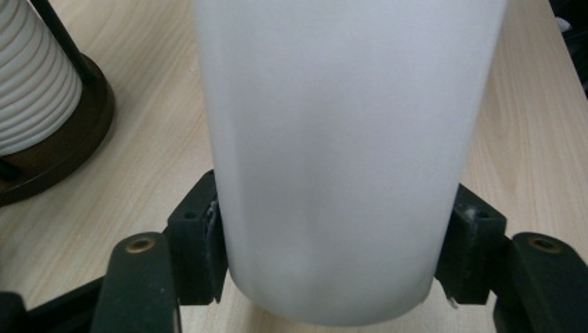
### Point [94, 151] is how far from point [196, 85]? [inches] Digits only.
2.8

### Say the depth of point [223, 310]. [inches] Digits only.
5.1

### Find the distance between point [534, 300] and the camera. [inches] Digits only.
1.8

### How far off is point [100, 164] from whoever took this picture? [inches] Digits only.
6.3

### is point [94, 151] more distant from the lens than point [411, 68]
yep

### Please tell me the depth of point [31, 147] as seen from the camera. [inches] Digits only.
5.8

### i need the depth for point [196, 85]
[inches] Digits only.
7.6

